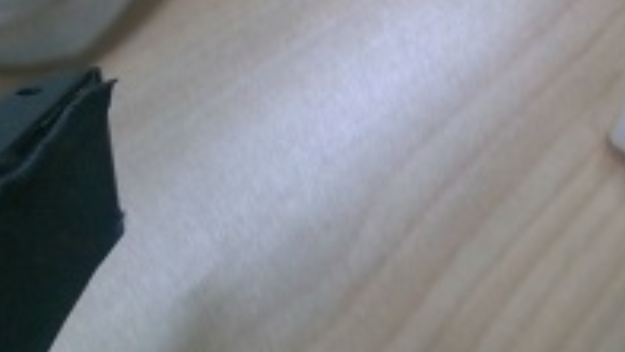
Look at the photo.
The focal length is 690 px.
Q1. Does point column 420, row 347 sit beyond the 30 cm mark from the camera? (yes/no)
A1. No.

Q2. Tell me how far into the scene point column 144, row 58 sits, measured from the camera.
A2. I'd say 16.8 cm.

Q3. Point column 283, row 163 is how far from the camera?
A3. It's about 16.1 cm away.

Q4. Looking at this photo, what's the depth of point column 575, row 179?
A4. Point column 575, row 179 sits about 16.3 cm away.

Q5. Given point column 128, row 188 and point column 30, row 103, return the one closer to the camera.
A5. Closer: point column 30, row 103

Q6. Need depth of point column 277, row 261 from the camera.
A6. The camera is 15.4 cm from point column 277, row 261.

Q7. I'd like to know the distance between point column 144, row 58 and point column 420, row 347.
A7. roughly 9.3 cm

